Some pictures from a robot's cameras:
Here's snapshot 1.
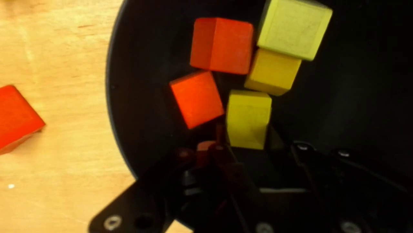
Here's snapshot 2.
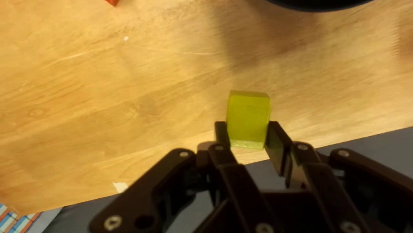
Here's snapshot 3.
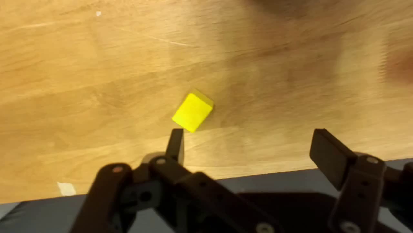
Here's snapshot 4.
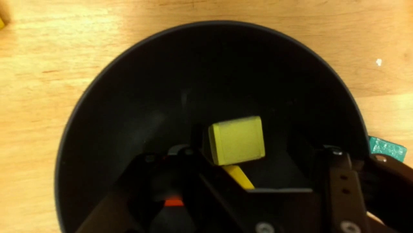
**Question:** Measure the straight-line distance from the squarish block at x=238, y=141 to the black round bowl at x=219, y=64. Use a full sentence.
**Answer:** The distance of the squarish block at x=238, y=141 from the black round bowl at x=219, y=64 is about 2 inches.

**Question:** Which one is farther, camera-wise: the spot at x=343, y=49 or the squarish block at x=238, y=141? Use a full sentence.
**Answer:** Of the spot at x=343, y=49 and the squarish block at x=238, y=141, the camera is farther from the spot at x=343, y=49.

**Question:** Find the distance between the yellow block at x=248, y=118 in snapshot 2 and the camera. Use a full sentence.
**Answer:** The estimated depth of the yellow block at x=248, y=118 in snapshot 2 from the camera is 6 inches.

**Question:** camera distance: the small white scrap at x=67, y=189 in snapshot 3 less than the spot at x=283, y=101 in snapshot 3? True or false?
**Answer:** False.

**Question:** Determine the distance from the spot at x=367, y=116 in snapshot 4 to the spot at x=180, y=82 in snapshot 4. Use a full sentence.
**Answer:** Taking depth into account, the spot at x=367, y=116 in snapshot 4 and the spot at x=180, y=82 in snapshot 4 are 6 inches apart.

